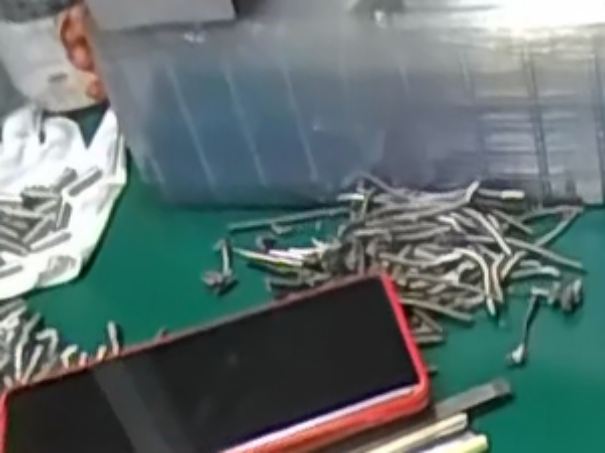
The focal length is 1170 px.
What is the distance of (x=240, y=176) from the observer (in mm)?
572

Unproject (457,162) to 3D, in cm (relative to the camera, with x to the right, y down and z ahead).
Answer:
(7.2, -3.0, 53.9)

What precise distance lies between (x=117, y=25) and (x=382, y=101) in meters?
0.121

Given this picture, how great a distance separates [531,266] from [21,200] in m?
0.268

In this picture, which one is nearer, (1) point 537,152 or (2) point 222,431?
(1) point 537,152

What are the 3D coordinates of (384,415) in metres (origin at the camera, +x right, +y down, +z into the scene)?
(0.031, 0.071, 0.442)

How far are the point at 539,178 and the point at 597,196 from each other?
0.028 metres

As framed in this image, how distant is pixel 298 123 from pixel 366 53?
0.052 metres

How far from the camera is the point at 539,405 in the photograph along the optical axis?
451mm

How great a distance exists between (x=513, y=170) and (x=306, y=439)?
165 millimetres

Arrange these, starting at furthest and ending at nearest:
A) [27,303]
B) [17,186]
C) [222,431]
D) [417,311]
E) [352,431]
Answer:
[222,431]
[17,186]
[27,303]
[417,311]
[352,431]

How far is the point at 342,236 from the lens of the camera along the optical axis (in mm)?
538

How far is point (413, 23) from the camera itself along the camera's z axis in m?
0.499

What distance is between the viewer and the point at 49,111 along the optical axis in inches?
26.75

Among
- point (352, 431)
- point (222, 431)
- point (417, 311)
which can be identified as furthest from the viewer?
point (222, 431)

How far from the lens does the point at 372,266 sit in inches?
20.67

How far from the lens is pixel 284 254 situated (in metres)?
0.555

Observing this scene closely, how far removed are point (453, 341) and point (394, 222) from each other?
7.0 centimetres

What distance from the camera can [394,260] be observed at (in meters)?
0.523

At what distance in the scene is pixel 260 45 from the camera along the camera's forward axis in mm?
513

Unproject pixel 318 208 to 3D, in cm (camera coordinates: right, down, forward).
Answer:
(0.8, -0.9, 57.2)

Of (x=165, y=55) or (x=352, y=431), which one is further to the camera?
(x=165, y=55)

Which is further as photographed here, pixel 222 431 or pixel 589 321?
pixel 222 431
